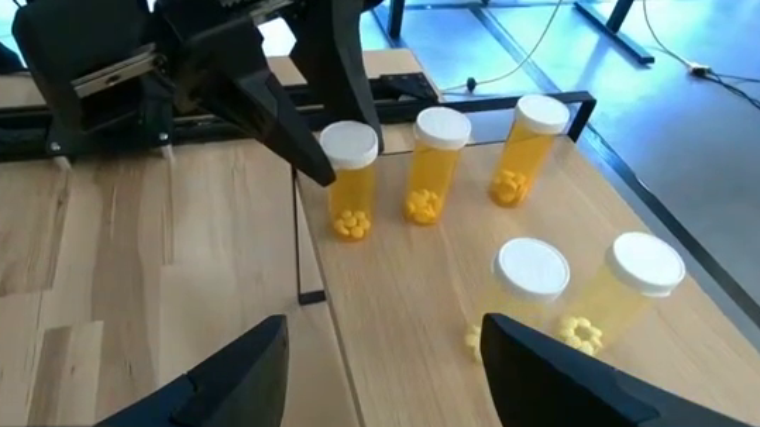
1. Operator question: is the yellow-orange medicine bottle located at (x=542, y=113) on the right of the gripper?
yes
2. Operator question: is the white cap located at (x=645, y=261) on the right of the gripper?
yes
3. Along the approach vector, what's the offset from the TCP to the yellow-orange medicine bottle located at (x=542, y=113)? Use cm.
14.7 centimeters
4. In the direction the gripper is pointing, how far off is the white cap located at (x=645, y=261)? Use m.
0.064 meters
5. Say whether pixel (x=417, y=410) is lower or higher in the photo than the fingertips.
lower
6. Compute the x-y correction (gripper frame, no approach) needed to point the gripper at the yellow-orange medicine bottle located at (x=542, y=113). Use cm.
right 8.7 centimeters, up 4.1 centimeters
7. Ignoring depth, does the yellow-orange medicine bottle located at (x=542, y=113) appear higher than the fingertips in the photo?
yes
